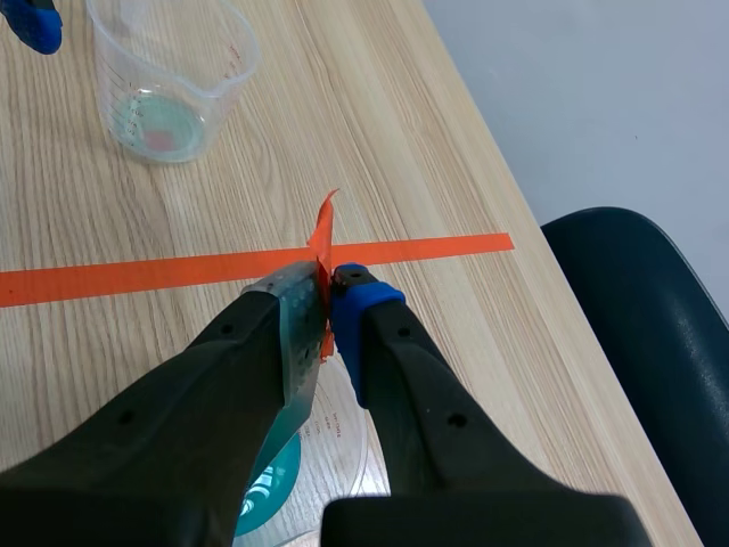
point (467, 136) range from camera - 51.9 cm
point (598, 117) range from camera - 89.9 cm
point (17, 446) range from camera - 20.2 cm
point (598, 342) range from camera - 49.3 cm
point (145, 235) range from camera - 27.7 cm
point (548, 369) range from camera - 40.7 cm
